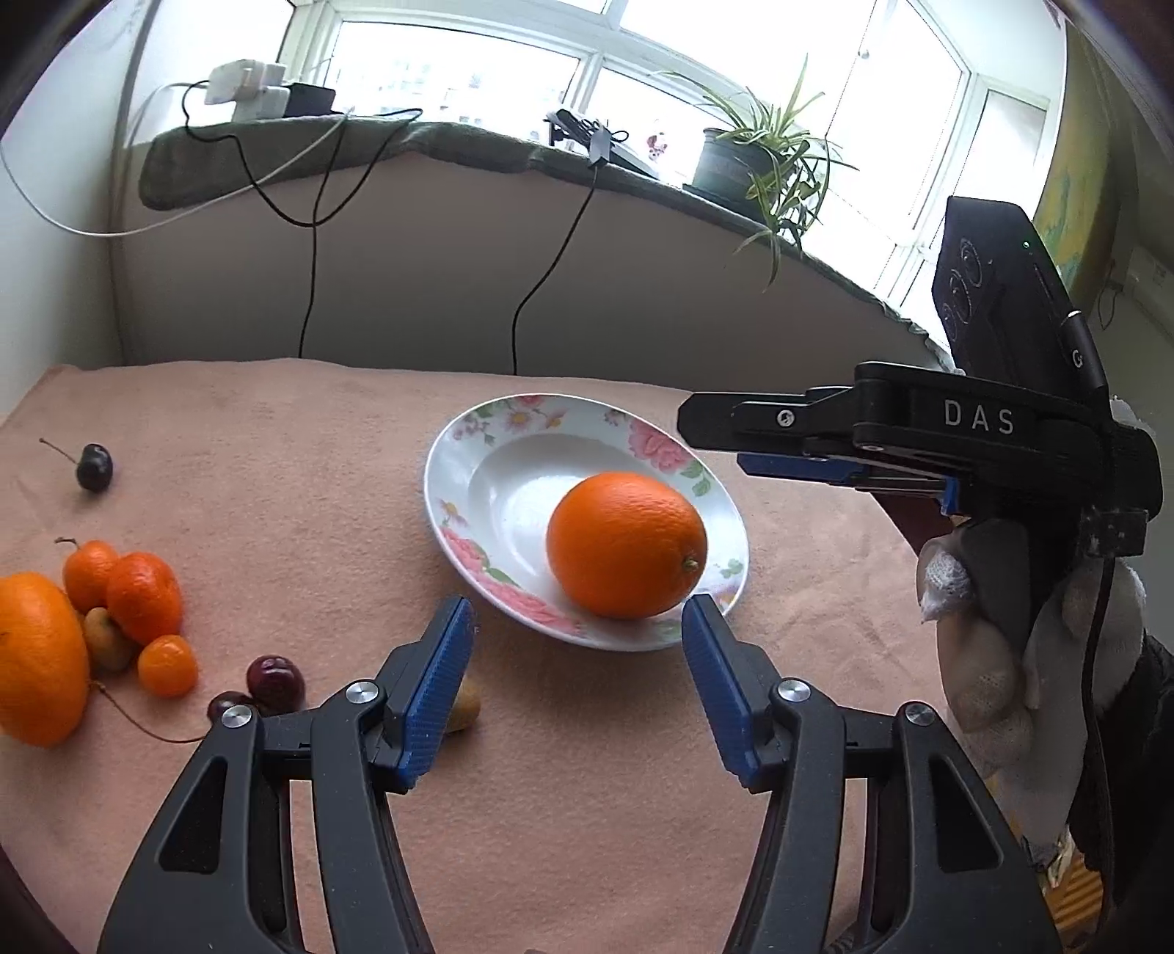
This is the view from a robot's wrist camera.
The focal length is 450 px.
The width of the orange near (625, 541) is 0.066 m.
Depth-wise, of the floral white bowl and the potted plant, the nearer is the floral white bowl.
